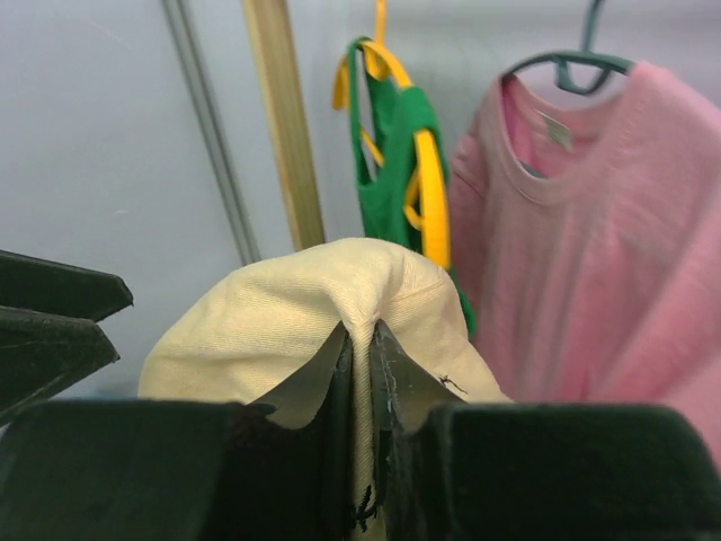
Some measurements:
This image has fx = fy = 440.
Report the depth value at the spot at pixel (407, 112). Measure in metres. 0.283m or so.
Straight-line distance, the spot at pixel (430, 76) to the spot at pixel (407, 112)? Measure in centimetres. That's roughly 24.2cm.
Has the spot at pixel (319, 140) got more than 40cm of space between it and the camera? Yes
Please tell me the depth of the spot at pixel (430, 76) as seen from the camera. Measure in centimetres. I'd say 49.0cm.
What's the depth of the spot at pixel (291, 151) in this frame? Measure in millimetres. It's 495mm away.
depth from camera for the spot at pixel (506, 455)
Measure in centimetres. Roughly 3.2cm.
